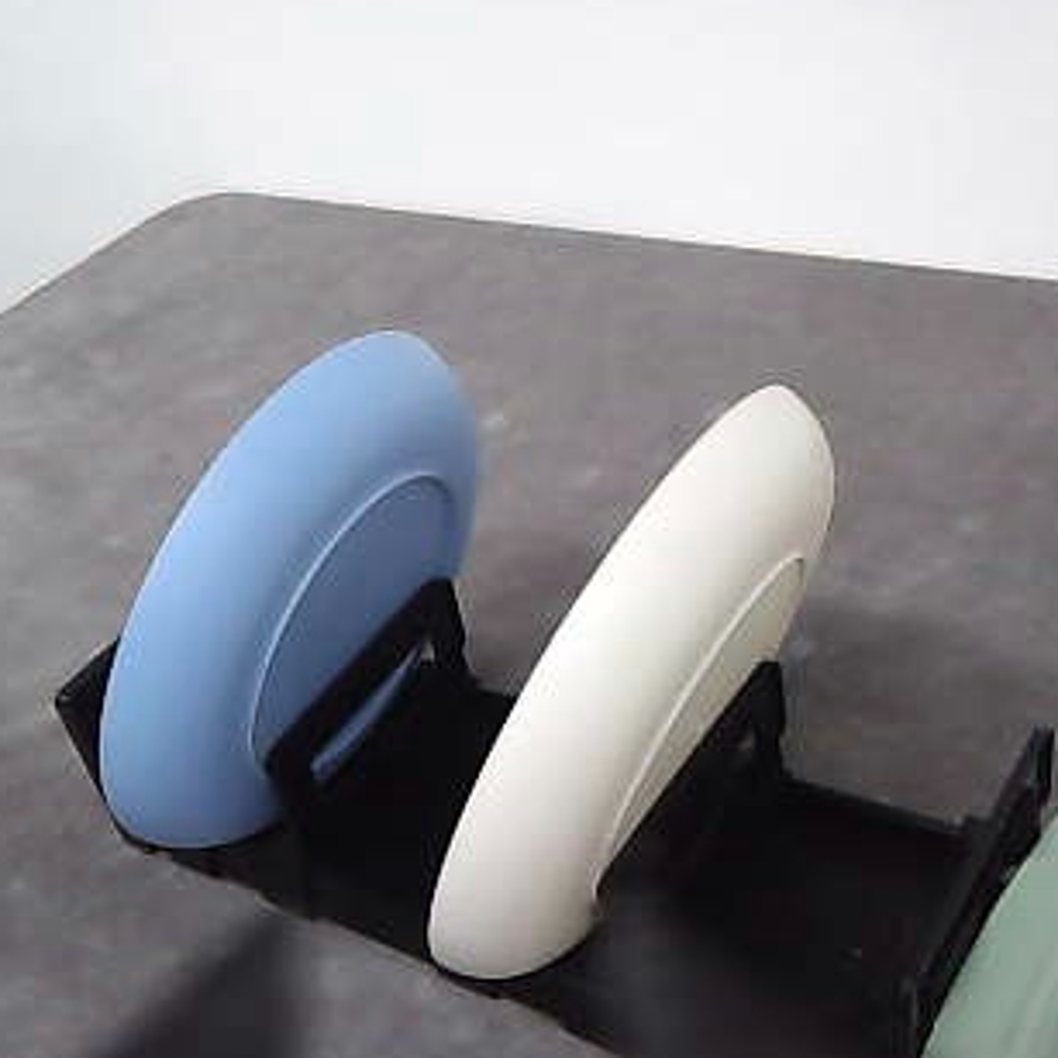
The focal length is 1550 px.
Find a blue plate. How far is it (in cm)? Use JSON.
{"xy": [332, 508], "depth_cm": 48.6}
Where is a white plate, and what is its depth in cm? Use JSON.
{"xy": [690, 601], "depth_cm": 39.5}
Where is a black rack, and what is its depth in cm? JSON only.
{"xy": [846, 897], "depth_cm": 51.2}
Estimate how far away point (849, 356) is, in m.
0.773
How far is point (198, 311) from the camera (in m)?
0.996
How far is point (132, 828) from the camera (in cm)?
51.9
